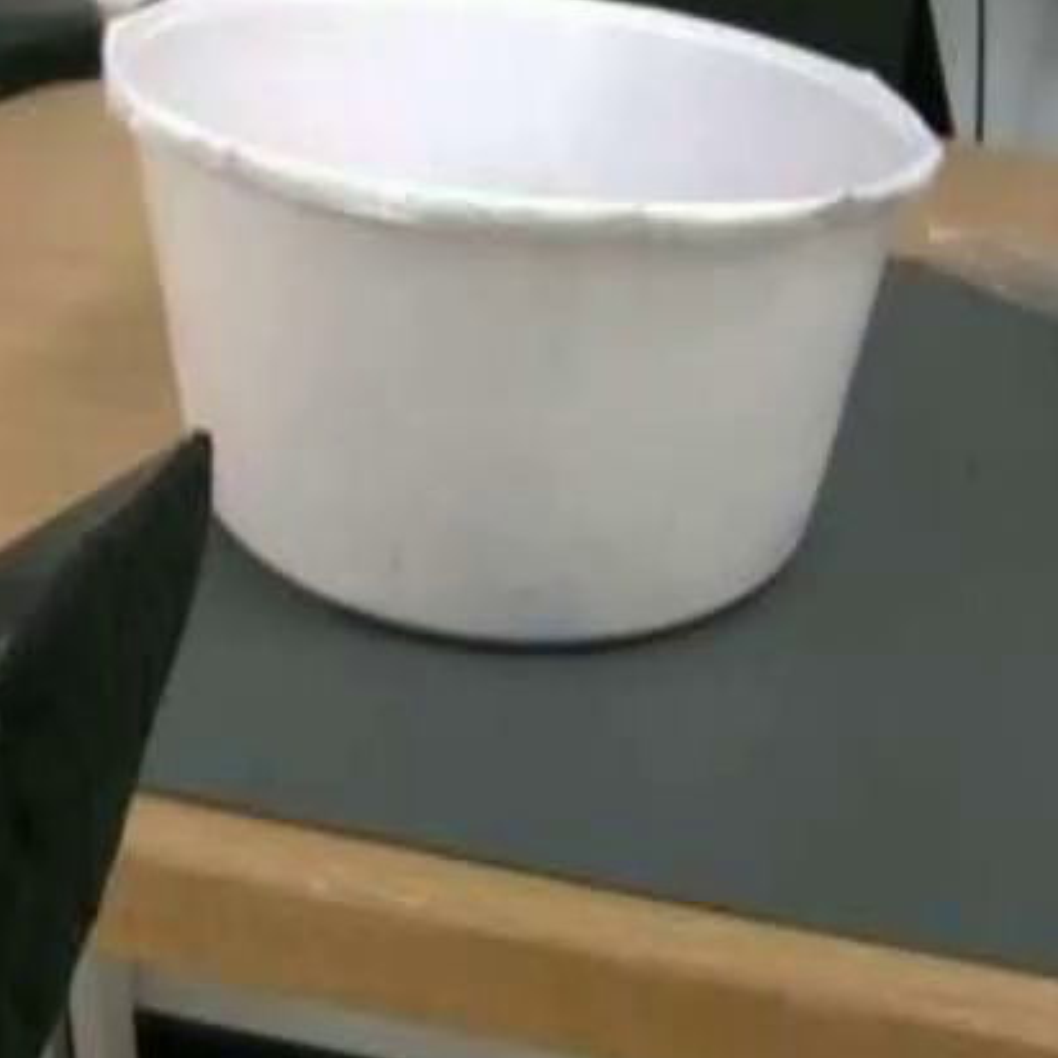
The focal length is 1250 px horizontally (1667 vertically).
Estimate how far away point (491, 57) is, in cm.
44.6
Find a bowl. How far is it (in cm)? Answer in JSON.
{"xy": [514, 294], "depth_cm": 26.5}
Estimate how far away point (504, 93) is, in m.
0.45
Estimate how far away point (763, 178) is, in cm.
40.9
